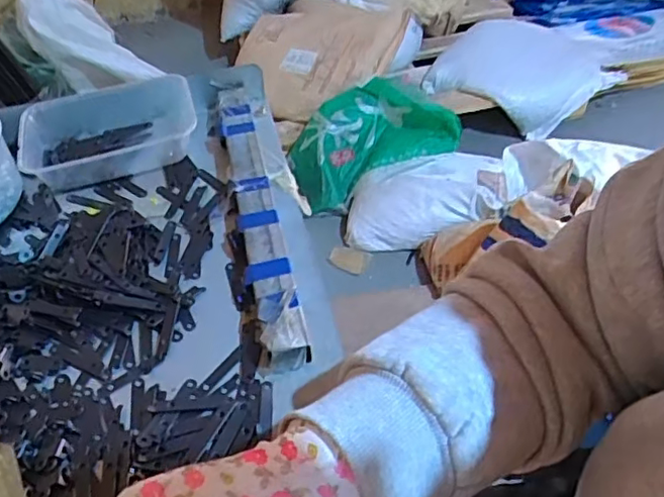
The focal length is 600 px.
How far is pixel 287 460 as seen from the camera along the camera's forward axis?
0.28m

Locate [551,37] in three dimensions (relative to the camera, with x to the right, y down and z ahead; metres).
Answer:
(0.734, -0.711, 2.255)

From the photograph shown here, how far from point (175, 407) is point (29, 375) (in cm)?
11.1

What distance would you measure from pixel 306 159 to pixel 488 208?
1.757 feet

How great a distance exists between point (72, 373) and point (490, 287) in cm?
27.5

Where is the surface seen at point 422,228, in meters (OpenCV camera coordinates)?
(0.231, -0.047, 1.638)

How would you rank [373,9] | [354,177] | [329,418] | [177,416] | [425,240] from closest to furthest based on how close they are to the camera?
1. [329,418]
2. [177,416]
3. [425,240]
4. [354,177]
5. [373,9]

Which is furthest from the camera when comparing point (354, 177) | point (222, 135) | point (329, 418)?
point (354, 177)

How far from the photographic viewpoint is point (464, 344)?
1.059 feet

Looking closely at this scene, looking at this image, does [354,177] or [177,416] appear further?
[354,177]

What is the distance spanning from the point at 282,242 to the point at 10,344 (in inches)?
8.30

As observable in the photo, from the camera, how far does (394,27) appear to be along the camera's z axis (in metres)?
2.12

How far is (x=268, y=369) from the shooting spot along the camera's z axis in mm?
393

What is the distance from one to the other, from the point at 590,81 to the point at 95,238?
6.240 ft

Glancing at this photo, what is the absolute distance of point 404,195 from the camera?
66.40 inches

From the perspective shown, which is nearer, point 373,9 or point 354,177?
point 354,177

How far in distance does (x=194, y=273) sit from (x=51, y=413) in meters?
0.15

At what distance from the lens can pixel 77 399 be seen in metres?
0.38

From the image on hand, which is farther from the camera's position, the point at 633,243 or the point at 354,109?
the point at 354,109

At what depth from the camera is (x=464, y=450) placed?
0.30 m

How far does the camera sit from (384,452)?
0.29 m

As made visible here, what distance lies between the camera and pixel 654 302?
0.969 ft

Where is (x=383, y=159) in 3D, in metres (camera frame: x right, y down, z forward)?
(0.141, -0.254, 1.811)
